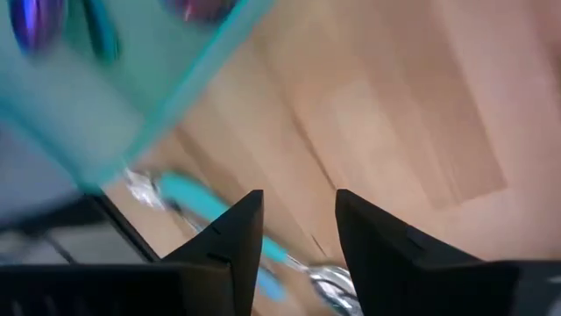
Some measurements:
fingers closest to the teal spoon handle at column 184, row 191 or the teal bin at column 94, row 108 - the teal spoon handle
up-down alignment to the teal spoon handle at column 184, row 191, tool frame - down: 4.6 cm
